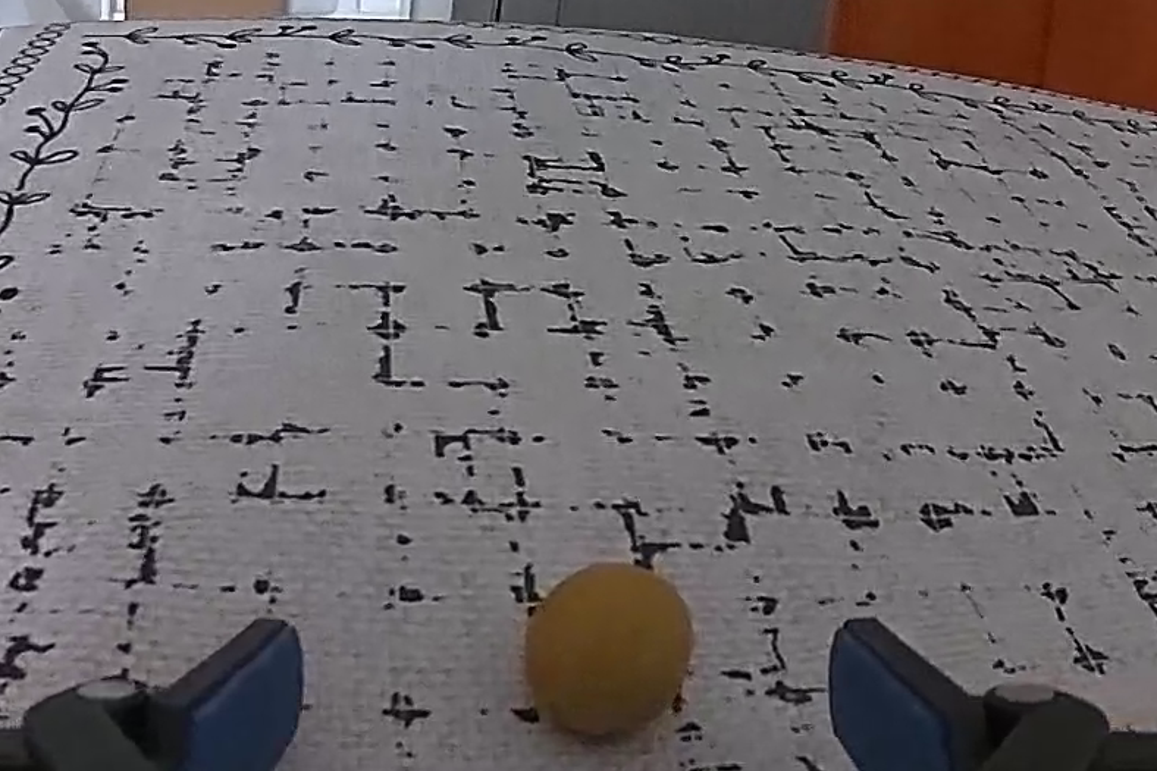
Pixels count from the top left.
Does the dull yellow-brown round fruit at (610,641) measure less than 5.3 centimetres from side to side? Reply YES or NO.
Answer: YES
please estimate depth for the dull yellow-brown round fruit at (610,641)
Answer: about 16.1 centimetres
